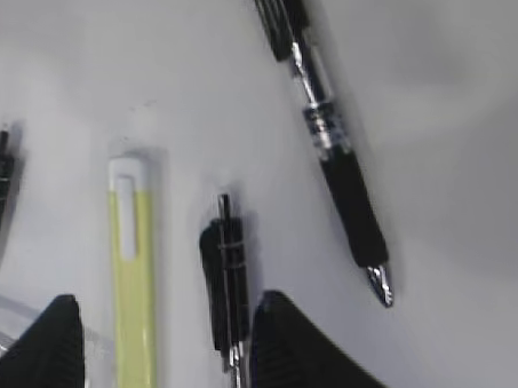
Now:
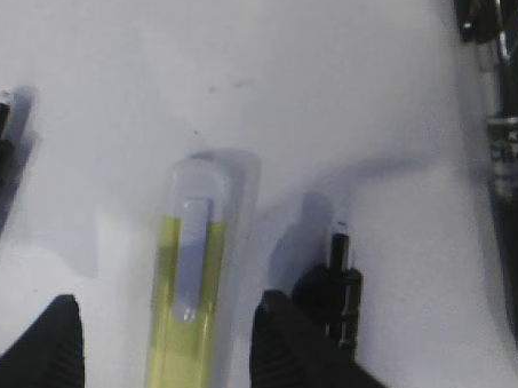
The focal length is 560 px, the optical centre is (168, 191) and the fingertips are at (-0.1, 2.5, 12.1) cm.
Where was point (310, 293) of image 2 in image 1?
[208, 233]
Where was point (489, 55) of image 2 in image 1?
[291, 66]
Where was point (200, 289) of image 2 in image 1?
[135, 238]
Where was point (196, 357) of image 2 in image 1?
[141, 286]
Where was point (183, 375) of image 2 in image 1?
[135, 301]
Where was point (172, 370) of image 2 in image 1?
[127, 299]
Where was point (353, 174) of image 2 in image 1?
[228, 154]
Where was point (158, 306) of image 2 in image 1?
[112, 253]
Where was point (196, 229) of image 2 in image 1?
[126, 198]
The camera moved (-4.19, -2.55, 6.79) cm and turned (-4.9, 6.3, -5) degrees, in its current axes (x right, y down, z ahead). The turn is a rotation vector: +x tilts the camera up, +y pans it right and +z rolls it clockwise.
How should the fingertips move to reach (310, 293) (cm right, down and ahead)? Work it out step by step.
In image 1: (208, 233)
Lens distortion: small
With the camera's turn undone = (208, 233) rotated by (4.9, -6.3, 5) degrees = (145, 186)
Parallax in x = 145 - 310 = -165 px
Pixels from centre = 145 - 168 = -23 px
Depth = (focal length × move right - pixels from centre × move ahead) / parallax = (560 × (-4.19) - (-23) × 6.79) / (-165) = (-2346.4 - (-156.17)) / (-165) = -2190.23 / (-165) = 13.3 cm
Right of the camera = (x - centre x) × depth / focal length = (310 - 168) × 13.3 / 560 = 3.4 cm
Down from the camera = (y - centre y) × depth / focal length = (293 - 191) × 13.3 / 560 = 2.4 cm
From the fingertips = (right, down, depth) - fingertips = (3.4, 2.4, 13.3) - (-0.1, 2.5, 12.1) = (3.5, -0.1, 1.2) cm
Would the fingertips close on that exact spot? maybe
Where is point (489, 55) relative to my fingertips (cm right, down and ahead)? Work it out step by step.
In image 1: (291, 66)
Lens distortion: small
With the camera's turn undone = (291, 66) rotated by (4.9, -6.3, 5) degrees = (242, 26)
Parallax in x = 242 - 489 = -247 px
Pixels from centre = 242 - 168 = 74 px
Depth = (focal length × move right - pixels from centre × move ahead) / parallax = (560 × (-4.19) - 74 × 6.79) / (-247) = (-2346.4 - 502.46) / (-247) = -2848.86 / (-247) = 11.5 cm
Right of the camera = (x - centre x) × depth / focal length = (489 - 168) × 11.5 / 560 = 6.6 cm
Down from the camera = (y - centre y) × depth / focal length = (55 - 191) × 11.5 / 560 = -2.8 cm
From the fingertips = (right, down, depth) - fingertips = (6.6, -2.8, 11.5) - (-0.1, 2.5, 12.1) = (6.7, -5.3, -0.6) cm
Would the fingertips close on that exact spot? no
